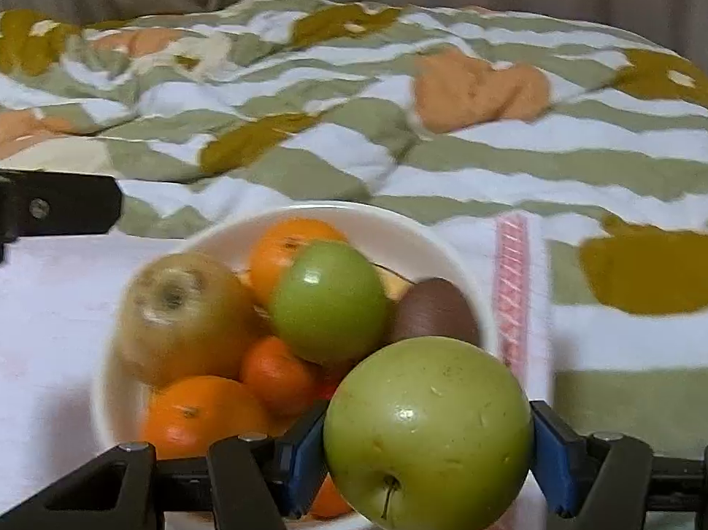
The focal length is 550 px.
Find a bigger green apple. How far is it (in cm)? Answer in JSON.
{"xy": [428, 427], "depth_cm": 11.0}
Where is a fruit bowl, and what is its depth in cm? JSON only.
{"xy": [391, 240], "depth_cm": 30.7}
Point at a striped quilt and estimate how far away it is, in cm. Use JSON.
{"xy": [687, 342], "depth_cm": 39.9}
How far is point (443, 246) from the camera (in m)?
0.288
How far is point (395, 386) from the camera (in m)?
0.116
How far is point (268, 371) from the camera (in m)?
0.236
